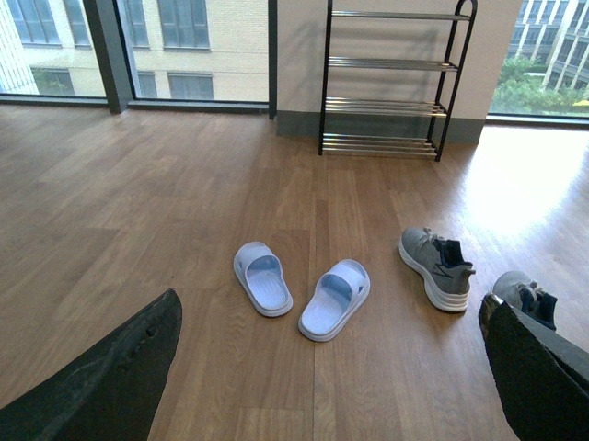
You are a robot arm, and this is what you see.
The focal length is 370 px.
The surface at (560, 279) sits 0.87 m from the camera.
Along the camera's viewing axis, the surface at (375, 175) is 1.35 m out.
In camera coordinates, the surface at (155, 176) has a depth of 1.33 m.
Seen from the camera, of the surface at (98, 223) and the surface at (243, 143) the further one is the surface at (243, 143).
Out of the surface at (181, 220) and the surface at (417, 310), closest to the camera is the surface at (417, 310).
